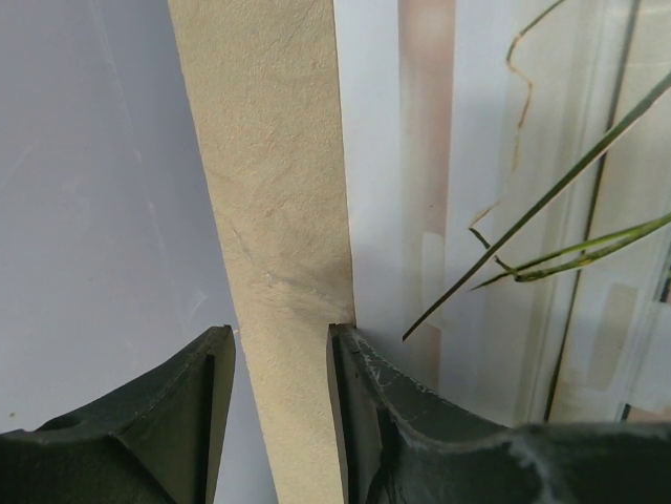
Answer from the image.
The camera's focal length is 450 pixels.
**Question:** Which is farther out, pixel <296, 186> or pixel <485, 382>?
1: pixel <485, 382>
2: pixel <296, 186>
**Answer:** 2

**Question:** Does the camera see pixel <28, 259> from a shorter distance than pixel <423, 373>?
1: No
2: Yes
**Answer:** 1

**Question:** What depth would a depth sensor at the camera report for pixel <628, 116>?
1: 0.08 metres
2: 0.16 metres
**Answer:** 1

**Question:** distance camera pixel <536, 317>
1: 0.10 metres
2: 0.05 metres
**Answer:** 1

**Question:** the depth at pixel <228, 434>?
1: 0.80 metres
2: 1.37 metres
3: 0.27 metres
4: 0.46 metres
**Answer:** 3

